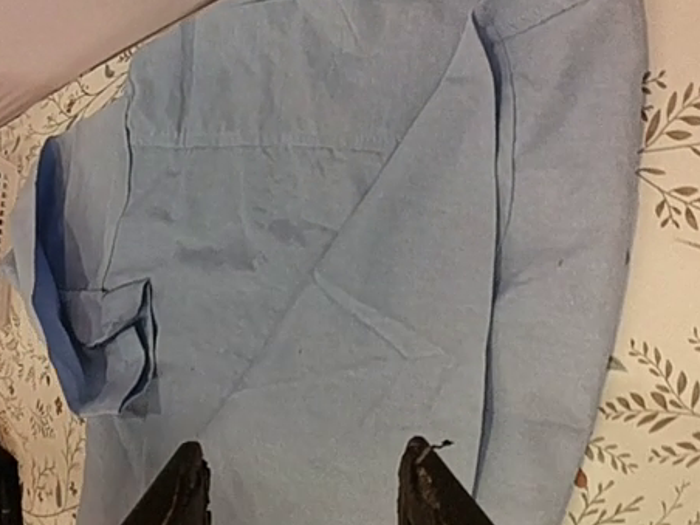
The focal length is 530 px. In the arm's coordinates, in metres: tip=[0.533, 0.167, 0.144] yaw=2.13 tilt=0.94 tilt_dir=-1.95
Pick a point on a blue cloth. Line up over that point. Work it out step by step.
Blue cloth: at (360, 186)
Where the gripper would land: (509, 383)
Gap right in the picture ≈ -0.065 m
Gap up in the picture ≈ 0.095 m
Picture right, in the arm's axes = (cos(yaw), sin(yaw)) = (cos(2.13), sin(2.13)) = (-0.531, 0.848)
Picture up, in the arm's axes = (-sin(yaw), cos(yaw)) = (-0.848, -0.531)
Move = gap right * picture right + gap up * picture up = -0.065 * (-0.531, 0.848) + 0.095 * (-0.848, -0.531) = (-0.046, -0.106) m
Target = tip + move = (0.533, 0.167) + (-0.046, -0.106) = (0.487, 0.061) m
Length of the move = sqrt((-0.046)^2 + (-0.106)^2) = 0.116 m
Lined up already (within 0.02 m)? 0.116 >= 0.02, so no
